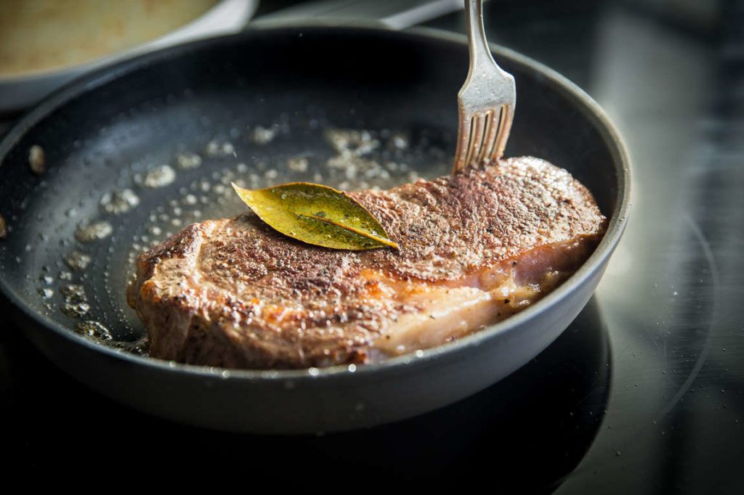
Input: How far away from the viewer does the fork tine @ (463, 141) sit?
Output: Approximately 46.9 cm.
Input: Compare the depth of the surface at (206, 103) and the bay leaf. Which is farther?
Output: The more distant is the surface at (206, 103).
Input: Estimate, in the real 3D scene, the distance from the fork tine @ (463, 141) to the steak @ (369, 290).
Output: They're about 10.1 cm apart.
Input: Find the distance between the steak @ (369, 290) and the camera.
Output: The depth is 40.3 cm.
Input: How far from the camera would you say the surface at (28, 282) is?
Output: It's roughly 47.3 cm from the lens.
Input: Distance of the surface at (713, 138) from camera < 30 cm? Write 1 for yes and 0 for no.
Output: 0
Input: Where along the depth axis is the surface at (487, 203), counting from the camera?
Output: I'd say 43.9 cm.
